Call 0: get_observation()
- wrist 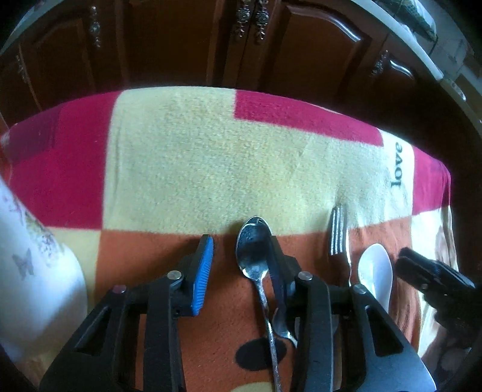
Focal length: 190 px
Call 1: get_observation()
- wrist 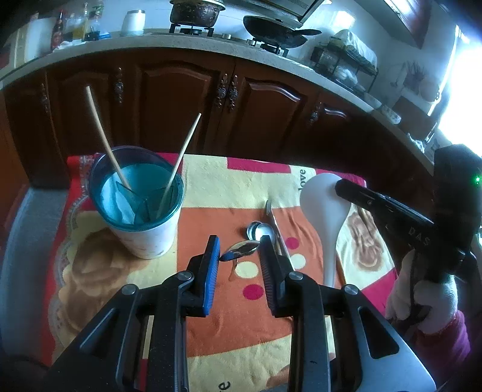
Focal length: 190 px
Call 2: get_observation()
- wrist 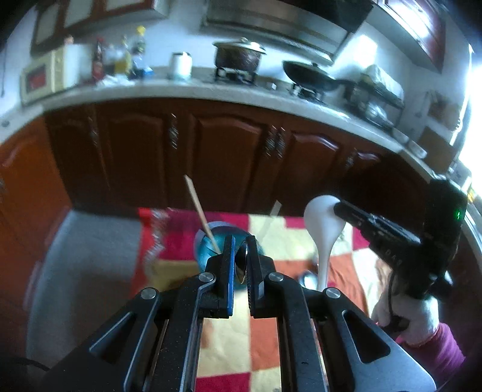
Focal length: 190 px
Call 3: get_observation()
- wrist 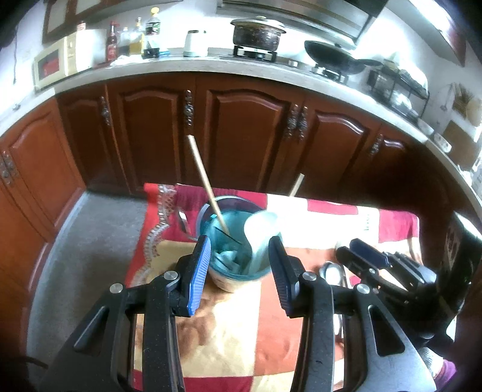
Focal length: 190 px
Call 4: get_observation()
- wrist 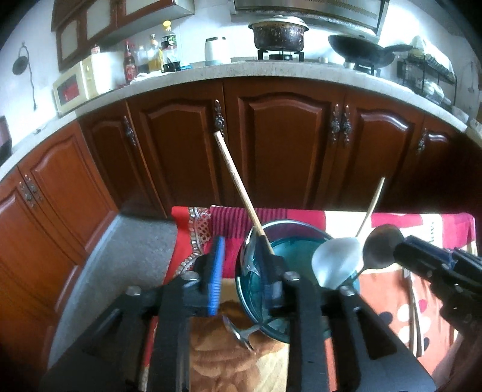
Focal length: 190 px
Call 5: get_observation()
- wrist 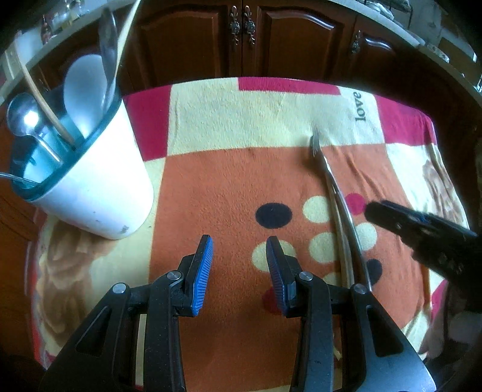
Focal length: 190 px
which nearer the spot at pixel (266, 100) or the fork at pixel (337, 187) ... fork at pixel (337, 187)
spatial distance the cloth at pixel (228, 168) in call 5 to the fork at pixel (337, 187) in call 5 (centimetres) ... 12.6
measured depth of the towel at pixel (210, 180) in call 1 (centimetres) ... 37.5
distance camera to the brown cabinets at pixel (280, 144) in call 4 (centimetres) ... 63.3
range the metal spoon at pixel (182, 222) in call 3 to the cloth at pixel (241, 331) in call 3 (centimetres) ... 25.1
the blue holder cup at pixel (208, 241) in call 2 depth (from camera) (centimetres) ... 31.4
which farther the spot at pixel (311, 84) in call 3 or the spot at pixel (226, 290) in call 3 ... spot at pixel (311, 84) in call 3
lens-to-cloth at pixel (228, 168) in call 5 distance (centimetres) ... 21.0
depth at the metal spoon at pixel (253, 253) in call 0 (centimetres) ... 12.2
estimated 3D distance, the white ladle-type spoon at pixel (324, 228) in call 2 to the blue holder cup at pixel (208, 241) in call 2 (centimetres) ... 19.5
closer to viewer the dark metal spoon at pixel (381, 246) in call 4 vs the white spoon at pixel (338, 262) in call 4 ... dark metal spoon
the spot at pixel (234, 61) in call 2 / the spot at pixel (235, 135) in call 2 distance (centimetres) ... 34.4
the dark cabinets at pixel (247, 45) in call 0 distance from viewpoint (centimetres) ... 36.6
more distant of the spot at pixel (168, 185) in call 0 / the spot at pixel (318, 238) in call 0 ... spot at pixel (318, 238) in call 0
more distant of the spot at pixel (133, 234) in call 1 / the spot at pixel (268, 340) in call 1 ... spot at pixel (268, 340) in call 1
